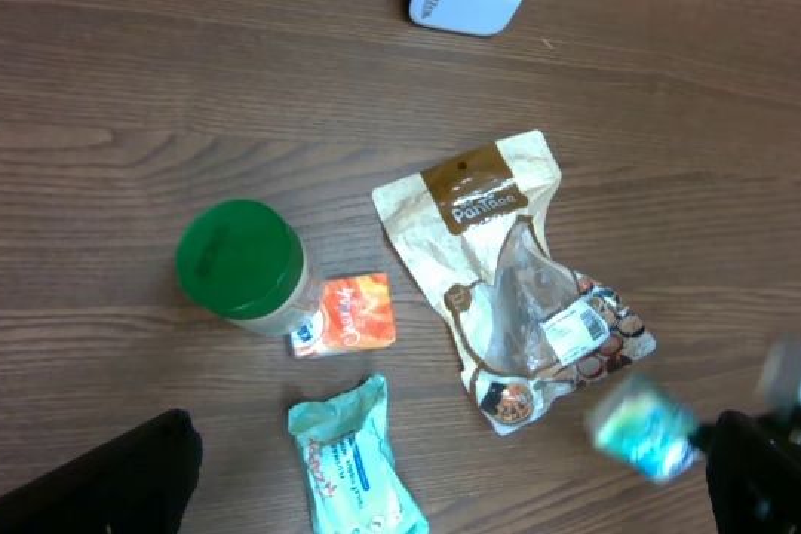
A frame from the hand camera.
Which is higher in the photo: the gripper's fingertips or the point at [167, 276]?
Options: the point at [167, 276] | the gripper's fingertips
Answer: the point at [167, 276]
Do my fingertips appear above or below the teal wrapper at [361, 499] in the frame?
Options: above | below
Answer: above
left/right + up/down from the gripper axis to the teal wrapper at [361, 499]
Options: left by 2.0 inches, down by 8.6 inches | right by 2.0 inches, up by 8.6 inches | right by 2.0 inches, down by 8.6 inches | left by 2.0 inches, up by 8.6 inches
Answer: left by 2.0 inches, down by 8.6 inches
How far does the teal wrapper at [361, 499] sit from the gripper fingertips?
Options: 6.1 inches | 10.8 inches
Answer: 10.8 inches
